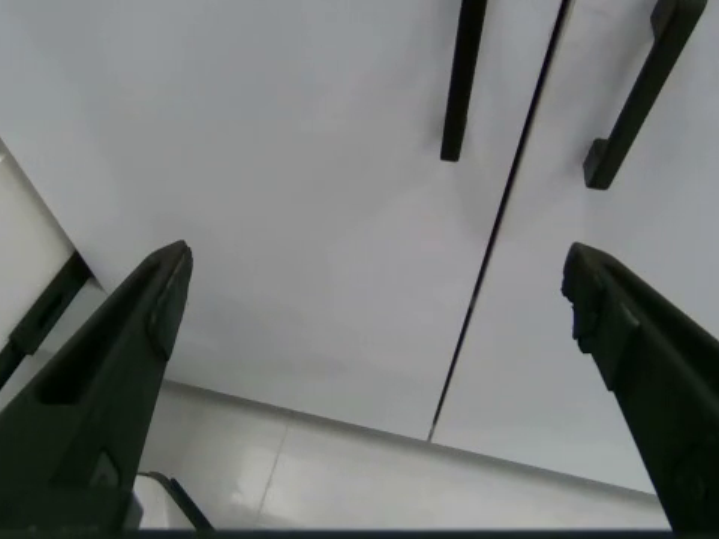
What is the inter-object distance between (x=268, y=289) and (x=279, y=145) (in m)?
0.17

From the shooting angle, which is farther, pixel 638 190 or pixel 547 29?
pixel 638 190

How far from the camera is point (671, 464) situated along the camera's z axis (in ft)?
0.29

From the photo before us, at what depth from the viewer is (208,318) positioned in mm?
520

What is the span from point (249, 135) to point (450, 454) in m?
0.58

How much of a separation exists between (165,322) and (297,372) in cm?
47.4

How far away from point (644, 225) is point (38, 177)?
17.85 inches

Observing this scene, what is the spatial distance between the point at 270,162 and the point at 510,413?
36.8 centimetres

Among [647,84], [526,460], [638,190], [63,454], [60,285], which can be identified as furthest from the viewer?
[526,460]

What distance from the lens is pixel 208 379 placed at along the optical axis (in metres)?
0.66

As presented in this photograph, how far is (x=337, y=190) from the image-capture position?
1.090 ft

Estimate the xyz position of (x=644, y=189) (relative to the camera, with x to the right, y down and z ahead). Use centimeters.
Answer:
(15.9, -4.5, 27.7)

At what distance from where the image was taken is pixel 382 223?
346 mm

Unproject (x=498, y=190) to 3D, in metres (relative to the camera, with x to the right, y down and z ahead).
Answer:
(0.085, -0.048, 0.303)

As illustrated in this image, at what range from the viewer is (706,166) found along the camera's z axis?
258 mm

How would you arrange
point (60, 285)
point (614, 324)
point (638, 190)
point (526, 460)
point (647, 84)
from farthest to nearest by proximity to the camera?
1. point (526, 460)
2. point (60, 285)
3. point (638, 190)
4. point (647, 84)
5. point (614, 324)

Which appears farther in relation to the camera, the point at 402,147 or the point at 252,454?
the point at 252,454

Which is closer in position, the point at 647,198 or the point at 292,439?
the point at 647,198

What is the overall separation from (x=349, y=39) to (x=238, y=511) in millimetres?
656

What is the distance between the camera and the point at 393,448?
2.406 ft

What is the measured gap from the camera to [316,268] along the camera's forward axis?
405 millimetres

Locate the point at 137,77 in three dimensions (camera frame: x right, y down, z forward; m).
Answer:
(-0.136, -0.118, 0.298)

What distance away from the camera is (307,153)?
31.4cm
